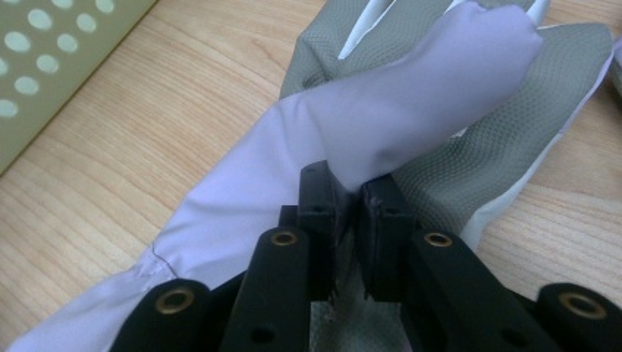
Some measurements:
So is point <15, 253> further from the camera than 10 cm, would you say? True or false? true
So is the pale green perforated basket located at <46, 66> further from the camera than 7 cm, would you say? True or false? true
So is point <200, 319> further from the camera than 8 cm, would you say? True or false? false
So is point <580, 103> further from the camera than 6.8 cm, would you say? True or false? true
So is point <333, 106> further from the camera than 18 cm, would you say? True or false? false
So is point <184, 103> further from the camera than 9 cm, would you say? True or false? true
